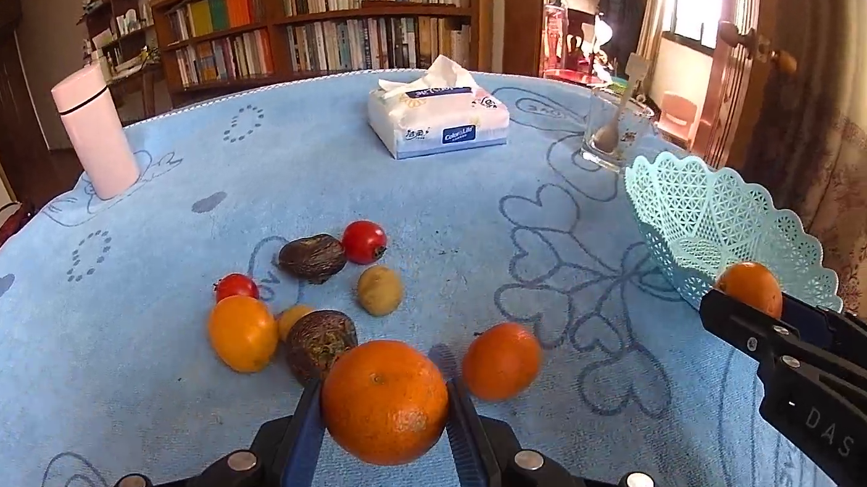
Query: If objects in the photo were listed from top to bottom, which of the red tomato at (363, 242) or the tissue pack would come earlier?
(1) the red tomato
(2) the tissue pack
Result: 2
Query: From the camera's view, which side of the pink bottle at (85, 103) should you push, right or left, to slide it away from the red tomato at (363, 242)?
(1) right
(2) left
Result: 1
Query: If this photo were printed as a transparency, would the pink bottle at (85, 103) appear on the right or left when viewed face-up?
(1) right
(2) left
Result: 2
Query: If you crop this photo a little at a time from the bottom edge, which of the tissue pack or the red tomato at (363, 242) gets cut off first?
(1) the red tomato
(2) the tissue pack
Result: 1
